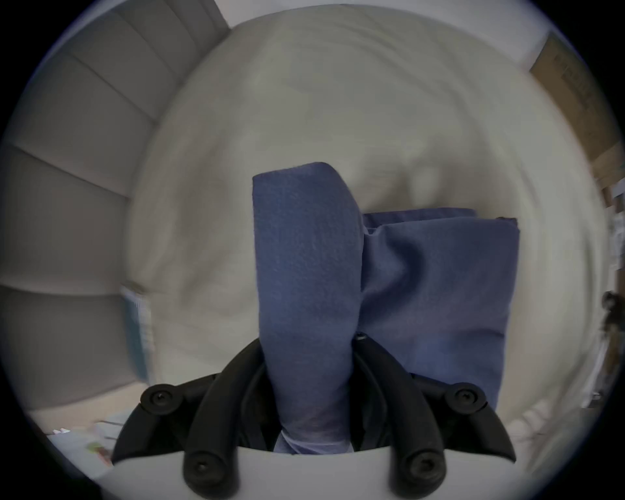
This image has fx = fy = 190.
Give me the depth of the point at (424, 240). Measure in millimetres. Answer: 127 millimetres
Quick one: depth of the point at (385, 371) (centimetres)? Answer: 6.0 centimetres
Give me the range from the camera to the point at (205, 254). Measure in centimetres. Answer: 17.6 centimetres
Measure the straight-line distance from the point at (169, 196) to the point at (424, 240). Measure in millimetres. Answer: 306 millimetres
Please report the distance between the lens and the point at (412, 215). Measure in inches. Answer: 5.4 inches
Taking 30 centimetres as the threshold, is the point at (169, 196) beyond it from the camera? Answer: no
